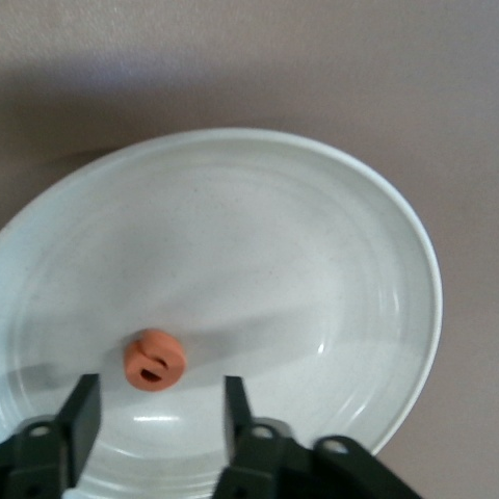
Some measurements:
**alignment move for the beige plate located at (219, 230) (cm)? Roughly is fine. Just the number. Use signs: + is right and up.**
2, 7

